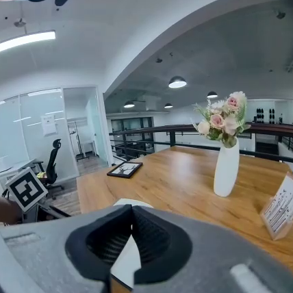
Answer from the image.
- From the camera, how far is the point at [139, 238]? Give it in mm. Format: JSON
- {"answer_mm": 79}
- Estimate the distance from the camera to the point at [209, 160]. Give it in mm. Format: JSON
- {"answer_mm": 652}
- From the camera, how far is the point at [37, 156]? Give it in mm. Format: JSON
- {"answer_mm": 1661}
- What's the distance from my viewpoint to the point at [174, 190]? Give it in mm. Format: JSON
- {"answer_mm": 391}
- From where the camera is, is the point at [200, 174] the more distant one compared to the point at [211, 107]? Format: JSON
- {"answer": true}
